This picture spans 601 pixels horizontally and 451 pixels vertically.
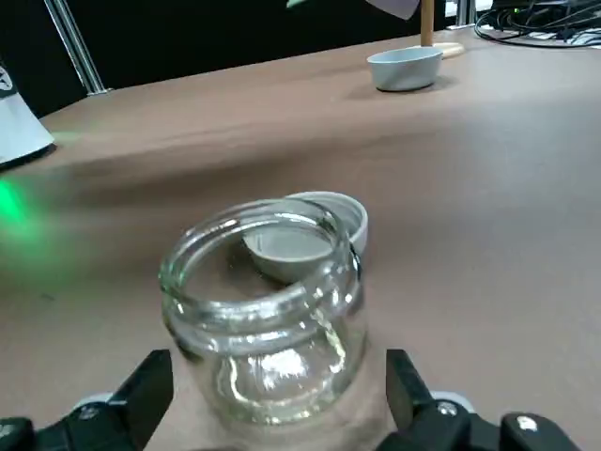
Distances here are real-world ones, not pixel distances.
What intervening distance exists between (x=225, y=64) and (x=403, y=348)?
1.122 m

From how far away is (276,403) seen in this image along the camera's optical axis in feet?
0.509

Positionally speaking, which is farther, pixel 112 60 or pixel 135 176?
pixel 112 60

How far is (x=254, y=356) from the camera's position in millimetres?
149

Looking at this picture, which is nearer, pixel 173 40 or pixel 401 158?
pixel 401 158

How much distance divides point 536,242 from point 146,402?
228 millimetres

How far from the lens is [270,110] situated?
1.993 ft

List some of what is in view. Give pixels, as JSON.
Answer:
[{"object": "glass", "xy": [262, 314]}]

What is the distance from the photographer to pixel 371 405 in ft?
0.506

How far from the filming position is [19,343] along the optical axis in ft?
0.731

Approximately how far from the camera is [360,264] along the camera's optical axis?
232 mm

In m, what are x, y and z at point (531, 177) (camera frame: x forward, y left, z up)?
(0.291, -0.186, 0.040)

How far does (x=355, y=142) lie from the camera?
1.382 ft

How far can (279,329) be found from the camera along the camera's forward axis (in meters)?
0.146

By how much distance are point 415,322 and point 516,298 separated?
0.055 metres

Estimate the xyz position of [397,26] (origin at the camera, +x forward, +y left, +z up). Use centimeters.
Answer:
(105.5, -28.0, 58.5)

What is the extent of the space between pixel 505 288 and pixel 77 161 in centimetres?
58.2

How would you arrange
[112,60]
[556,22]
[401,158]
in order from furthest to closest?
1. [112,60]
2. [556,22]
3. [401,158]
